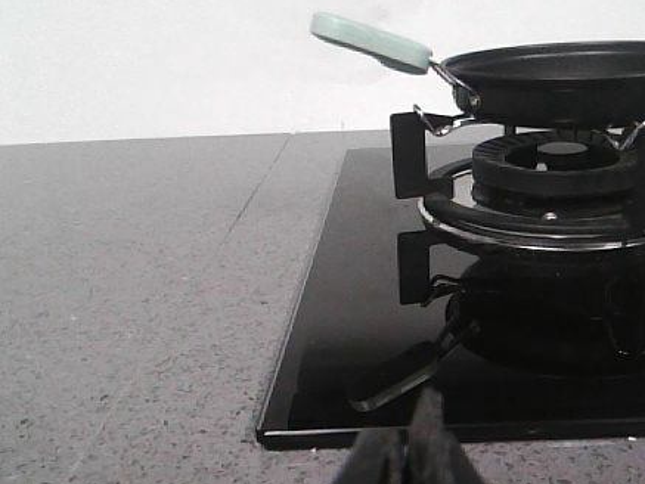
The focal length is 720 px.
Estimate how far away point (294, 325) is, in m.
0.326
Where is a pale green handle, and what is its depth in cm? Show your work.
Location: (399, 53)
Edges: (312, 24), (429, 63)
Size in pixels = √((429 − 312)² + (63 − 24)²) = 123 px
True size ≈ 6.3 cm
Distance from the camera = focal length × true size ÷ size in pixels = 720 × 6.3 ÷ 123 = 36.9 cm
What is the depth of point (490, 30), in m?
0.671
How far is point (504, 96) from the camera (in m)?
0.371
